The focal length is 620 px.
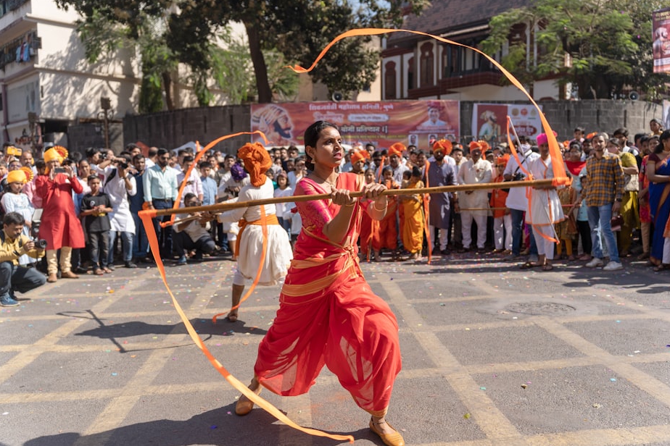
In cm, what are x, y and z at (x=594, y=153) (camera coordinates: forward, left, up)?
(866, -360, 96)

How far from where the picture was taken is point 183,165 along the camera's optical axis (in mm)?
12067

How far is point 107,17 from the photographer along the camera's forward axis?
72.8ft

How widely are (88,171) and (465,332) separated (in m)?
6.96

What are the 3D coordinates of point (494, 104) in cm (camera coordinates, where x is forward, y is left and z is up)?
(2092, -536, 397)

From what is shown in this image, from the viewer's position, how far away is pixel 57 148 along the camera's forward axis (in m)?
10.2

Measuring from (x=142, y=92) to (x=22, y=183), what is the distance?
22.4 meters

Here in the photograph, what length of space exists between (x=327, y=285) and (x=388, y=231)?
23.4 ft

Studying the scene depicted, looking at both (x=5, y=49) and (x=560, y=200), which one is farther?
(x=5, y=49)

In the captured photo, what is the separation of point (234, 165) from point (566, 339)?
5076 millimetres

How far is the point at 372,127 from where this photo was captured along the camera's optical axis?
20.6m

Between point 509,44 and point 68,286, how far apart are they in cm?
2675

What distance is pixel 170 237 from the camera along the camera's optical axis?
11075 millimetres

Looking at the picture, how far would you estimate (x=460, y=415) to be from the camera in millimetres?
3688

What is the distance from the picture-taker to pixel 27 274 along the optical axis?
7.42 meters

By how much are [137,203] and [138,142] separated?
10670 millimetres

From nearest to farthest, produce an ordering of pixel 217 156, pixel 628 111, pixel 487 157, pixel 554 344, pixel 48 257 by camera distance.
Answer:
pixel 554 344 → pixel 48 257 → pixel 487 157 → pixel 217 156 → pixel 628 111

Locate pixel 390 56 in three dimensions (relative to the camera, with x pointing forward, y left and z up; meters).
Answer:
(38.66, -3.43, 10.29)

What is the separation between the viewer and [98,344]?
558 centimetres

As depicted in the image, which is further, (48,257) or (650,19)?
(650,19)

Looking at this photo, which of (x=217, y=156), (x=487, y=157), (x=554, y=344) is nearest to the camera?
(x=554, y=344)

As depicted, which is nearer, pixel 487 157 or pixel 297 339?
pixel 297 339

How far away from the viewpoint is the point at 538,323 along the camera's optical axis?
5.71 m
